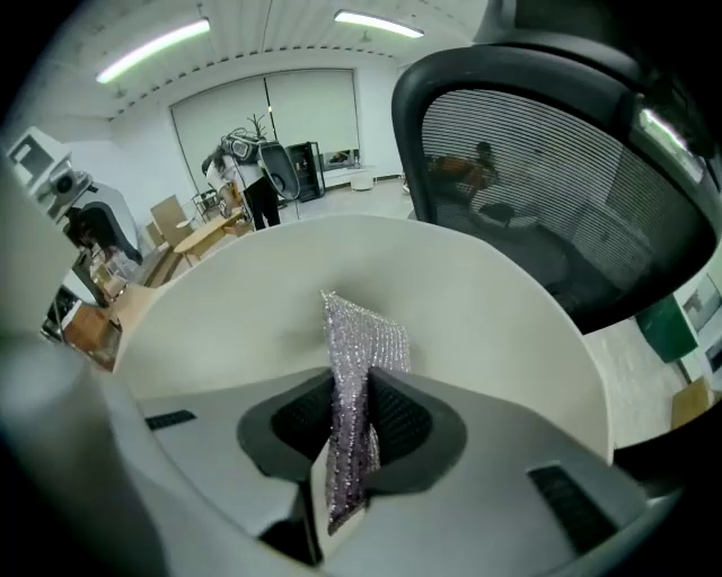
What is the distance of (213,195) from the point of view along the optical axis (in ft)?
7.843

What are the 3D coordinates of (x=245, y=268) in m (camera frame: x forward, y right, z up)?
(0.147, -0.112, 0.015)

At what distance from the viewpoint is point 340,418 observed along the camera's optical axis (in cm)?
9.1

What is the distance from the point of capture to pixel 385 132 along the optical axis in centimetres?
294.3

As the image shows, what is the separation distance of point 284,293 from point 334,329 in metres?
0.086

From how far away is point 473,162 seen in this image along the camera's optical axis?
0.453 ft

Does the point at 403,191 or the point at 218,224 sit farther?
the point at 403,191

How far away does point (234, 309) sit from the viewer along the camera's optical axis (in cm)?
14.5

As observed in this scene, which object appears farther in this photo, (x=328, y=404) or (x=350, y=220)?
(x=350, y=220)

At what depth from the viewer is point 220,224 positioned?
4.915 feet

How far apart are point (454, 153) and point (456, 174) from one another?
24mm

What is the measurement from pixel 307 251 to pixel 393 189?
3.573 meters

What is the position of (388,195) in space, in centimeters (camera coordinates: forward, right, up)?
(290.3, 51.7, 162.4)

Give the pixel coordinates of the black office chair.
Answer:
(564, 182)

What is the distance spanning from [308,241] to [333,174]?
4.033 meters

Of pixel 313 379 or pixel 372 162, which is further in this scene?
pixel 372 162

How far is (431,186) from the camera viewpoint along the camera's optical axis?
18.6cm

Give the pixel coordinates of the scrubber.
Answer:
[362, 362]

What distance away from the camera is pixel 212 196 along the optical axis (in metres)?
2.382
